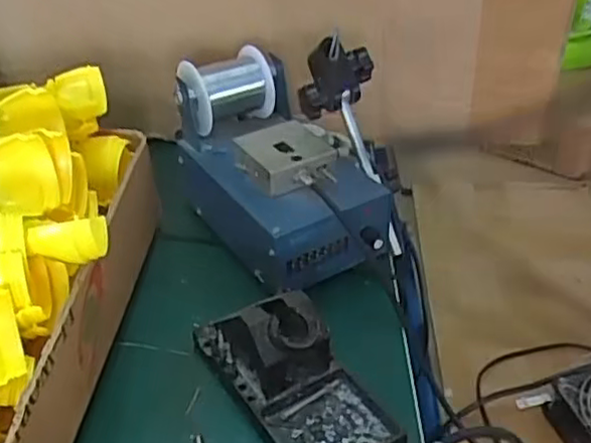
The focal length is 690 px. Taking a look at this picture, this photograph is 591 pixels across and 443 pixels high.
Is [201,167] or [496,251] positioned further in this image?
[496,251]

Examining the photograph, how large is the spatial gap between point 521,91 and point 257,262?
0.41m

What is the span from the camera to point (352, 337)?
570 mm

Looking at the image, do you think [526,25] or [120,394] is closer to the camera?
[120,394]

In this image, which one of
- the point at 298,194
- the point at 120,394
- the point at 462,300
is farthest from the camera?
the point at 462,300

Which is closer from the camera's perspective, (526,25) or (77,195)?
(77,195)

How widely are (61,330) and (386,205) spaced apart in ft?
0.91

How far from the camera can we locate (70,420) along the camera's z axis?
43.1cm

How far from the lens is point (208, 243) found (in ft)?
2.05

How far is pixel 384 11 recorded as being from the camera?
633mm

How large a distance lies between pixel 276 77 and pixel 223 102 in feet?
0.18

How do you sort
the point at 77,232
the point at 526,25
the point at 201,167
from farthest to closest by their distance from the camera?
the point at 526,25 > the point at 201,167 > the point at 77,232

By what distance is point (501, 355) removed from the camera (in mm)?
736

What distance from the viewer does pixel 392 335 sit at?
56.7 cm

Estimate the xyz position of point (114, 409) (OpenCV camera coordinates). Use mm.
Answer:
(-127, 132, 478)

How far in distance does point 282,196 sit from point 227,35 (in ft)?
1.01

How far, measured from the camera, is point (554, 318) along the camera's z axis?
2.611 ft

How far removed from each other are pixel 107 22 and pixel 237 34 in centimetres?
16.4

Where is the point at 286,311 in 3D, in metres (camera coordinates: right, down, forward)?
(-0.006, 0.058, 0.444)

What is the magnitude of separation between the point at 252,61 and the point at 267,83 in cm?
2.4

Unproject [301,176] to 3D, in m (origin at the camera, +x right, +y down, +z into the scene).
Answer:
(0.005, -0.036, 0.553)

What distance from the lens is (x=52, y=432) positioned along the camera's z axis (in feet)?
1.32

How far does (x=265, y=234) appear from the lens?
0.53m
